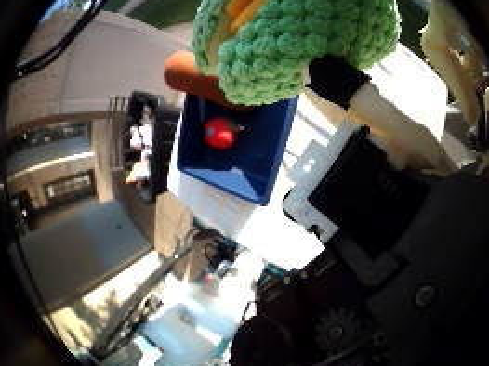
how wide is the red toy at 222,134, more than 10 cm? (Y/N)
N

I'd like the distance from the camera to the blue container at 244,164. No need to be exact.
~36 cm

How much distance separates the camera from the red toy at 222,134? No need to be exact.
~30 cm

